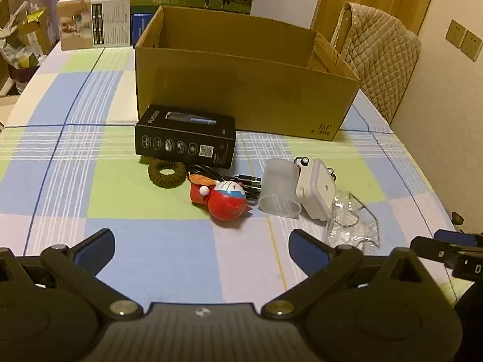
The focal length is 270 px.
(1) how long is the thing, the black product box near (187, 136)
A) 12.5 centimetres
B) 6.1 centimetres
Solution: A) 12.5 centimetres
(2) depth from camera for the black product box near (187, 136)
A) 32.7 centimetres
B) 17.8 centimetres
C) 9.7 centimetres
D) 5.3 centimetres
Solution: A) 32.7 centimetres
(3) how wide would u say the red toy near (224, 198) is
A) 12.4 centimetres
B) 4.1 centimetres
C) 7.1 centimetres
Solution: B) 4.1 centimetres
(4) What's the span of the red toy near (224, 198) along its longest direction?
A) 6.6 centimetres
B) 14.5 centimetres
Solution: A) 6.6 centimetres
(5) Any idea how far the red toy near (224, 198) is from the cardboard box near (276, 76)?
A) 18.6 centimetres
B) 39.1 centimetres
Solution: A) 18.6 centimetres
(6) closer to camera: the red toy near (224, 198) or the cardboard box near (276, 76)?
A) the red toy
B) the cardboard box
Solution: A) the red toy
